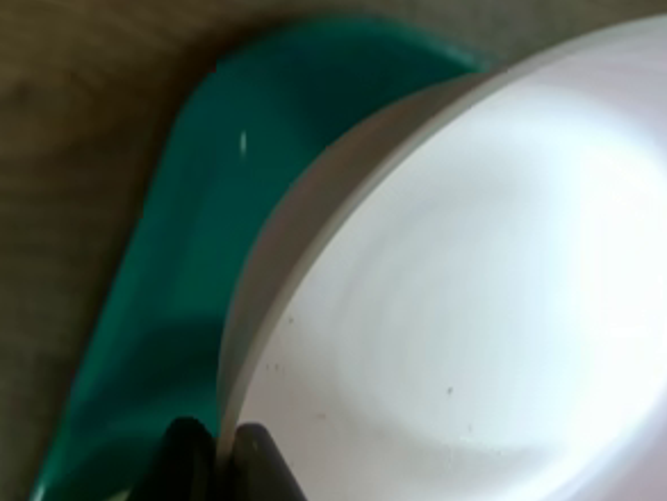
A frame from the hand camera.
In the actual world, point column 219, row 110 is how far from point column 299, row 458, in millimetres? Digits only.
100
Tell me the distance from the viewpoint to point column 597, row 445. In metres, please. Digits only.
0.148
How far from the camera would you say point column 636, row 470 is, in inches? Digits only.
5.8
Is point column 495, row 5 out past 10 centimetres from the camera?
Yep.
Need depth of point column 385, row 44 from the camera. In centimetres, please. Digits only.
19.3
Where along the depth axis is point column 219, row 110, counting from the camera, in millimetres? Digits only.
193
